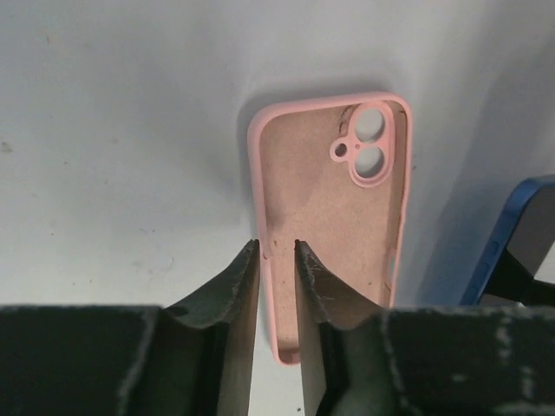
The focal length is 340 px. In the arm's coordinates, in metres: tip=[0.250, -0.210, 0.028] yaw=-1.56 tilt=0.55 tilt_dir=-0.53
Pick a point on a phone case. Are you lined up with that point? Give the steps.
Phone case: at (313, 198)
Where the gripper would land: (266, 229)
Gap right in the picture ≈ 0.025 m
Gap up in the picture ≈ 0.012 m
Picture right, in the arm's axes = (cos(yaw), sin(yaw)) = (cos(-1.56), sin(-1.56)) = (0.011, -1.000)
Picture up, in the arm's axes = (-sin(yaw), cos(yaw)) = (1.000, 0.011)
Move = gap right · picture right + gap up · picture up = 0.025 · (0.011, -1.000) + 0.012 · (1.000, 0.011) = (0.012, -0.025) m
Goal = tip + move = (0.250, -0.210) + (0.012, -0.025) = (0.262, -0.235) m
Length of the move = √(0.012² + (-0.025)²) = 0.028 m
Lined up (within 0.02 m)? 0.028 ≥ 0.02, so no
